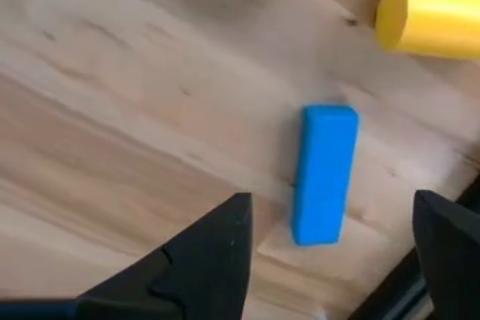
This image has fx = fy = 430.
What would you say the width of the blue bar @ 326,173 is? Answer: 28 mm
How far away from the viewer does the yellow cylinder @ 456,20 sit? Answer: 176 mm
